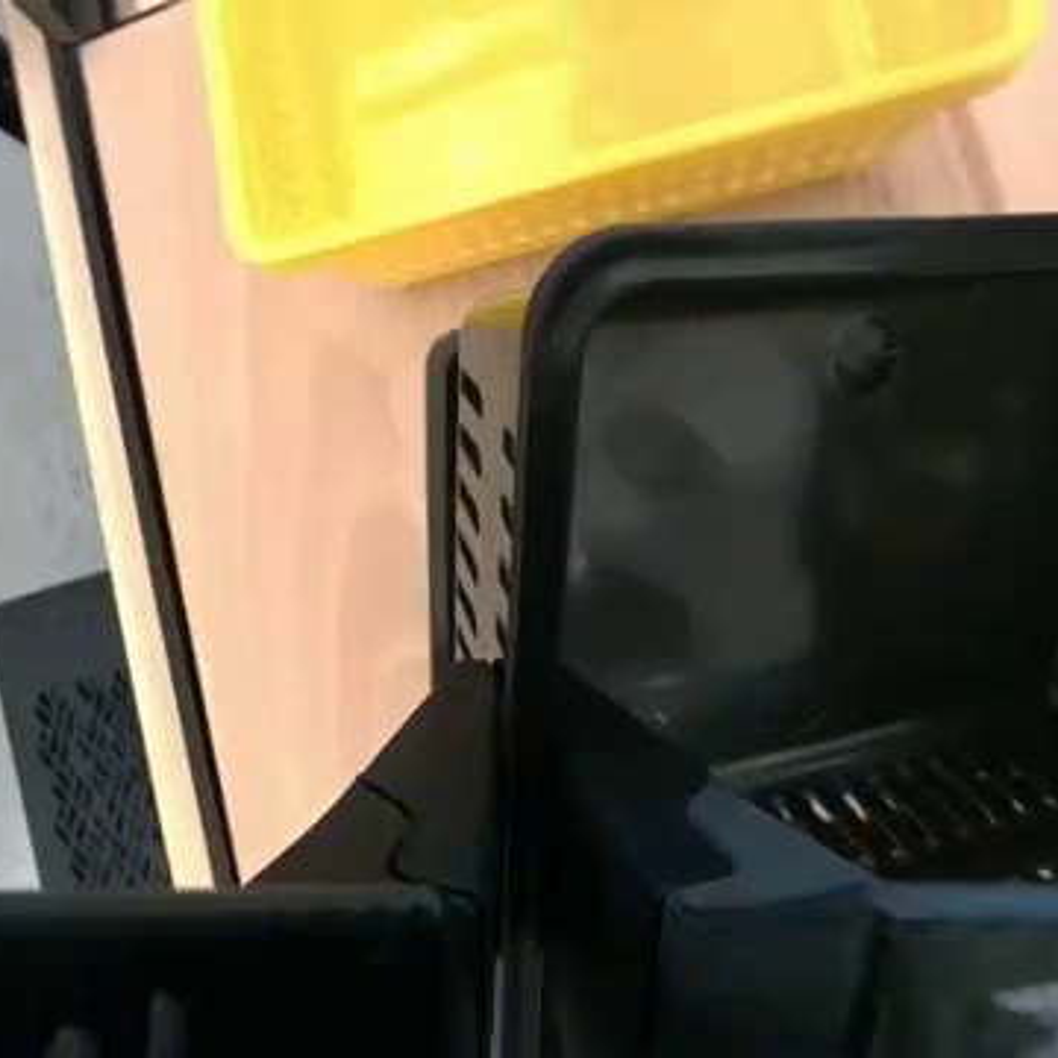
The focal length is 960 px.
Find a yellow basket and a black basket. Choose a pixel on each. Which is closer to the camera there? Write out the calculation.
Yellow basket: at (445, 130), depth ≈ 26.9 cm
Black basket: at (909, 459), depth ≈ 16.3 cm
Comparison: 16.3 < 26.9
Answer: black basket
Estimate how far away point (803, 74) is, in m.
0.247
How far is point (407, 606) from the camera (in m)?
0.254
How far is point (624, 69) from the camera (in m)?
0.257
